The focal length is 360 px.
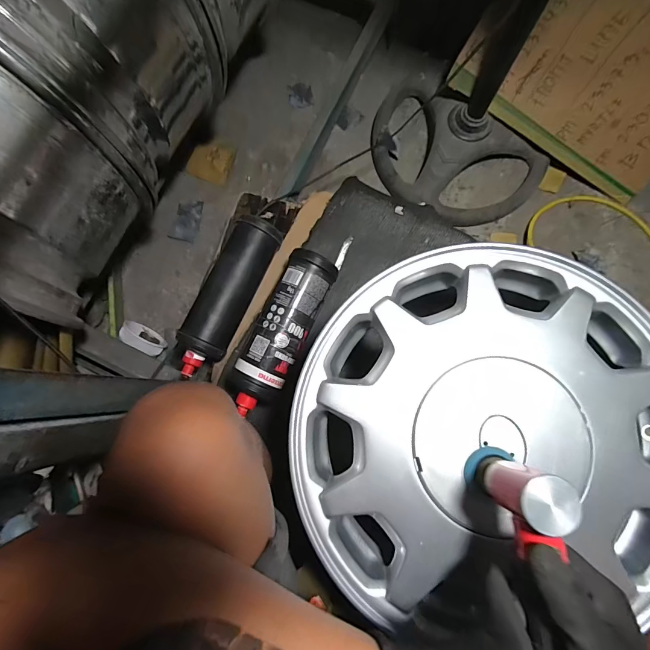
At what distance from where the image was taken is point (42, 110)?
40.1cm

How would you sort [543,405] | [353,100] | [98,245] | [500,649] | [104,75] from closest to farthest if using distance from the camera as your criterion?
[500,649]
[543,405]
[104,75]
[98,245]
[353,100]

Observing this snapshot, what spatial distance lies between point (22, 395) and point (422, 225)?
1.918ft

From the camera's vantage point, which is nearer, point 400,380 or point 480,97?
point 400,380

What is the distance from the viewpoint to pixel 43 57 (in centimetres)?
37.3

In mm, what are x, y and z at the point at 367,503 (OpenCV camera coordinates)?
(43, 182, 369)

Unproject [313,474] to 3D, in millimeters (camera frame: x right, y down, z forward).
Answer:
(-12, 160, 387)

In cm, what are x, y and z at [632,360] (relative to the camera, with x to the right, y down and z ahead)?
(34.4, 3.9, 40.5)

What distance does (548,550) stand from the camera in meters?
0.250

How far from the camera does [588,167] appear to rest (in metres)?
0.829

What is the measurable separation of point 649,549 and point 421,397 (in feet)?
0.927

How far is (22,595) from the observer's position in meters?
0.197

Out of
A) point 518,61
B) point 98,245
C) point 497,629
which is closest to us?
point 497,629

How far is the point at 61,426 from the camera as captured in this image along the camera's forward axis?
35.5cm

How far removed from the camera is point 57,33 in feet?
1.278

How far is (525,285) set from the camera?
0.440 metres

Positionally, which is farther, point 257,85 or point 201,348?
point 257,85

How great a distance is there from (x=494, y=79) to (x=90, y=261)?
0.781 m

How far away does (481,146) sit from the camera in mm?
809

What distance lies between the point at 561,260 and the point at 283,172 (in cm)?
67.4

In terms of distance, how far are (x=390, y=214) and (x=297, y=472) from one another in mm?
457

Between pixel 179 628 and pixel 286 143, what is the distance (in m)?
0.931
